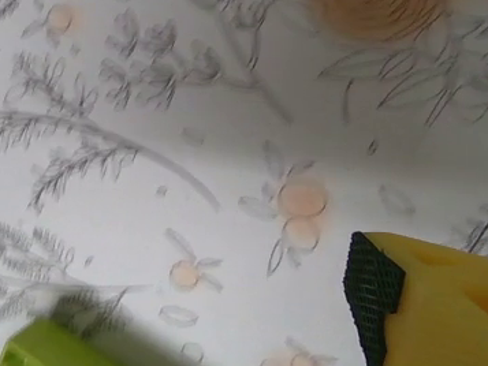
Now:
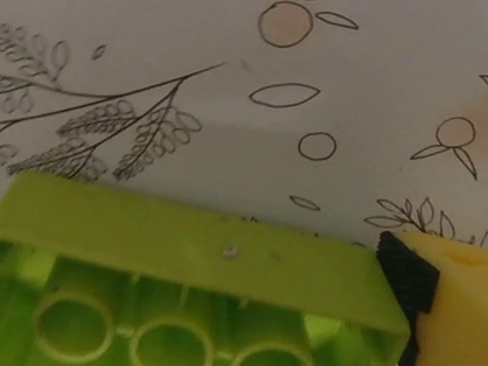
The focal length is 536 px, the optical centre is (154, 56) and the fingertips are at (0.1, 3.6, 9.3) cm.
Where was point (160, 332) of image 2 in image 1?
out of view
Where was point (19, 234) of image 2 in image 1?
[24, 350]
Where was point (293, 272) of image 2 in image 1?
out of view
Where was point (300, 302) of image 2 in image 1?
out of view
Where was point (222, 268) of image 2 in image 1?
out of view
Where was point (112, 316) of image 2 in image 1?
out of view
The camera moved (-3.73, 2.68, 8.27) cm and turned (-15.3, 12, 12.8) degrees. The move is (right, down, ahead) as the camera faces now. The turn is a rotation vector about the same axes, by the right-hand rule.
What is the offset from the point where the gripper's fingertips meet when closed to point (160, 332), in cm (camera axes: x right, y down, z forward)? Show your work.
In image 1: out of view, so can't triangulate
Depth: about 8.6 cm
Right of the camera = (x - centre x) * depth / focal length = (160 - 154) * 8.6 / 536 = 0.1 cm
Down from the camera = (y - centre y) * depth / focal length = (332 - 56) * 8.6 / 536 = 4.4 cm
From the fingertips = (right, down, depth) - fingertips = (0.1, 4.4, 8.6) - (0.1, 3.6, 9.3) = (0.0, 0.8, -0.7) cm
If I closed now, would that point be between the fingertips? yes
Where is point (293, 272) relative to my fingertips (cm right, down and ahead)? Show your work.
In image 1: out of view, so can't triangulate
Depth: about 8.4 cm
Right of the camera = (x - centre x) * depth / focal length = (293 - 154) * 8.4 / 536 = 2.2 cm
Down from the camera = (y - centre y) * depth / focal length = (272 - 56) * 8.4 / 536 = 3.4 cm
From the fingertips = (right, down, depth) - fingertips = (2.2, 3.4, 8.4) - (0.1, 3.6, 9.3) = (2.1, -0.2, -0.9) cm
If I closed now, would that point be between the fingertips? maybe
